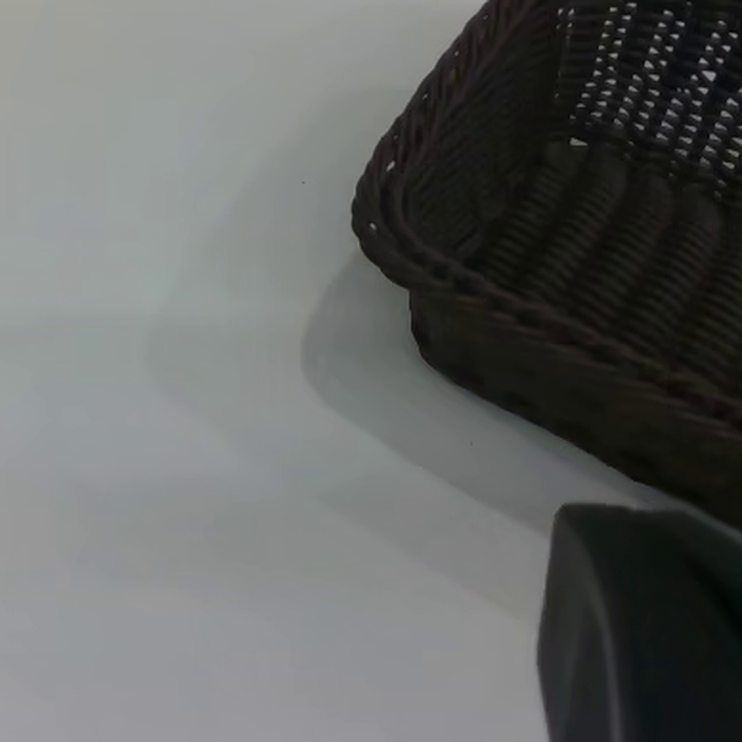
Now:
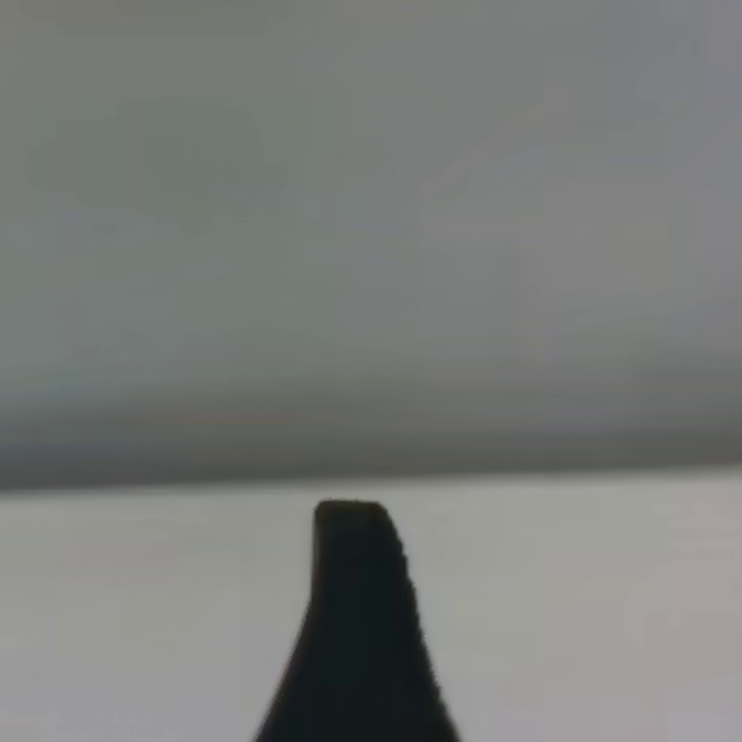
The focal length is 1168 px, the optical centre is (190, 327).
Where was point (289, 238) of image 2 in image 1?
out of view
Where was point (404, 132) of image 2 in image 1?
out of view
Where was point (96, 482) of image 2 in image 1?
out of view
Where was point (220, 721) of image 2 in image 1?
out of view
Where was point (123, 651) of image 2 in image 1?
out of view
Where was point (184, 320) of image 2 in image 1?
out of view
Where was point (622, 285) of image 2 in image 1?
out of view
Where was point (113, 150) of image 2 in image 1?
out of view
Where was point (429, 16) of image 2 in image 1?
out of view
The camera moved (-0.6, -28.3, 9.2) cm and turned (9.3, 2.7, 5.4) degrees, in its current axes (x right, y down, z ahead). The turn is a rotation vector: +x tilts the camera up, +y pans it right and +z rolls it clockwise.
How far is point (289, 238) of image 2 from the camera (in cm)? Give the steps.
Same point in image 1: out of view, so can't triangulate
Depth by eye ≈ 57.4 cm
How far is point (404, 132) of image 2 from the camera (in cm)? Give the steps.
Same point in image 1: out of view, so can't triangulate
Depth by eye ≈ 53.2 cm
